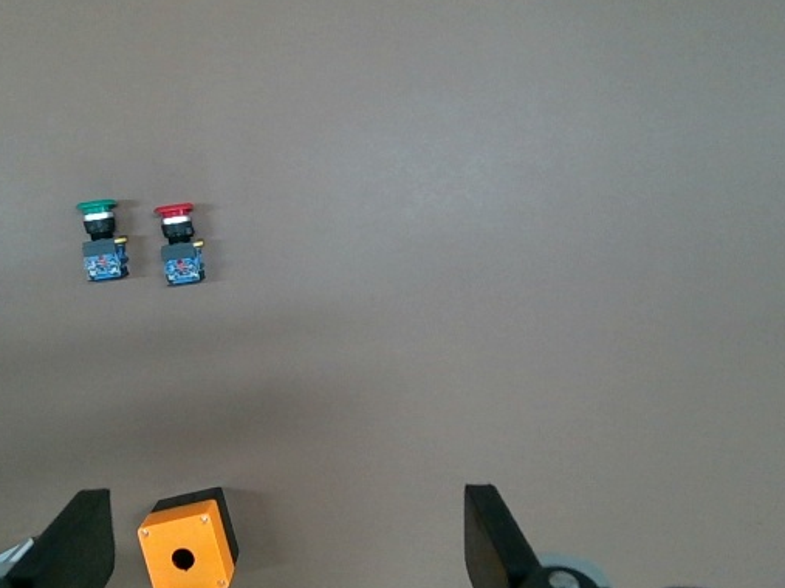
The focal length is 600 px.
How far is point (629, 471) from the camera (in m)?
0.617
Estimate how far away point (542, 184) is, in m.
0.596
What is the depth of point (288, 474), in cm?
62.5
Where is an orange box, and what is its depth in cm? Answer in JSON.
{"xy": [189, 546], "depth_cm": 56.7}
